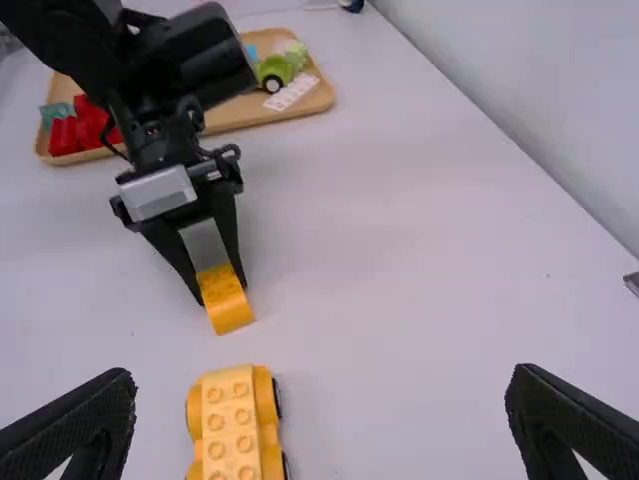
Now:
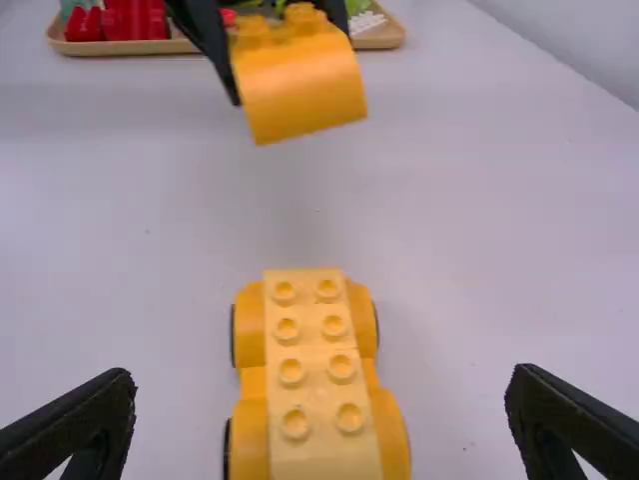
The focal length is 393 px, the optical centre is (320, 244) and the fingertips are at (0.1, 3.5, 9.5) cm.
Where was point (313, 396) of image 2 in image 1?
[227, 463]
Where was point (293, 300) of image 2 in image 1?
[217, 400]
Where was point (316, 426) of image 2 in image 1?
out of view
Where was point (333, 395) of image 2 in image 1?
[238, 461]
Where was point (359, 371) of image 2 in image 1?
[255, 443]
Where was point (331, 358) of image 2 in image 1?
[238, 438]
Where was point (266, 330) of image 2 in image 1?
[202, 421]
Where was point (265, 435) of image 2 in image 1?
out of view
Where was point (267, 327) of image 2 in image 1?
[203, 419]
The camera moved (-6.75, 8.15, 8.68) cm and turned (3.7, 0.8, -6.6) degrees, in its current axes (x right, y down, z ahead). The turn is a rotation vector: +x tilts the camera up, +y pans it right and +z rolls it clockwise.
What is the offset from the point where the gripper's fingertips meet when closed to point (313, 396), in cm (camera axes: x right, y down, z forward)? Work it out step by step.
Match in image 1: (227, 463)
Lens distortion: small
Without the rotation = (227, 463) rotated by (-3.7, -0.8, 6.6) degrees = (190, 485)
Parallax in x = 190 - 313 = -123 px
Pixels from centre = 190 - 320 = -130 px
Depth = (focal length · move right - pixels from centre · move ahead) / parallax = (393 · (-6.75) - (-130) · 8.68) / (-123) = (-2652.75 - (-1128.4)) / (-123) = -1524.35 / (-123) = 12.4 cm
Right of the camera = (x - centre x) · depth / focal length = (313 - 320) · 12.4 / 393 = -0.2 cm
Down from the camera = (y - centre y) · depth / focal length = (396 - 244) · 12.4 / 393 = 4.8 cm
Offset = (right, down, depth) - fingertips = (-0.2, 4.8, 12.4) - (0.1, 3.5, 9.5) = (-0.3, 1.3, 2.9) cm
Would closing now pinch that exact spot? no
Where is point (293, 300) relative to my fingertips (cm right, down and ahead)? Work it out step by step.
Match in image 1: (217, 400)
Lens distortion: small
Without the rotation = (217, 400) rotated by (-3.7, -0.8, 6.6) degrees = (189, 417)
Parallax in y = 417 - 300 = 117 px
Pixels from centre = 417 - 244 = 173 px
Depth = (focal length · move down - pixels from centre · move ahead) / parallax = (393 · 8.15 - 173 · 8.68) / 117 = (3202.95 - 1501.64) / 117 = 1701.31 / 117 = 14.5 cm
Right of the camera = (x - centre x) · depth / focal length = (293 - 320) · 14.5 / 393 = -1.0 cm
Down from the camera = (y - centre y) · depth / focal length = (300 - 244) · 14.5 / 393 = 2.1 cm
Offset = (right, down, depth) - fingertips = (-1.0, 2.1, 14.5) - (0.1, 3.5, 9.5) = (-1.1, -1.4, 5.0) cm
Would closing now pinch that exact spot? no
